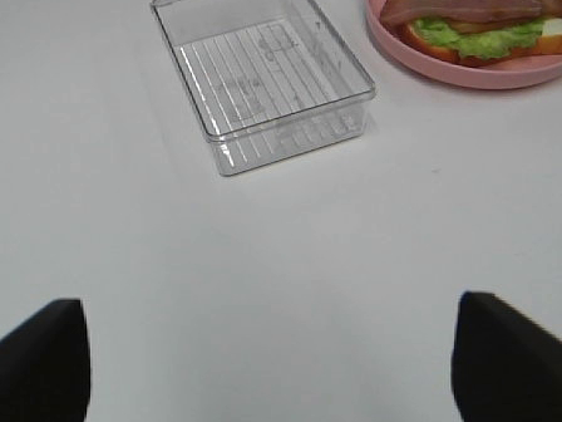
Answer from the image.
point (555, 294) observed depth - 40 centimetres
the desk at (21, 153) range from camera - 49 centimetres
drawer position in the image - Not visible
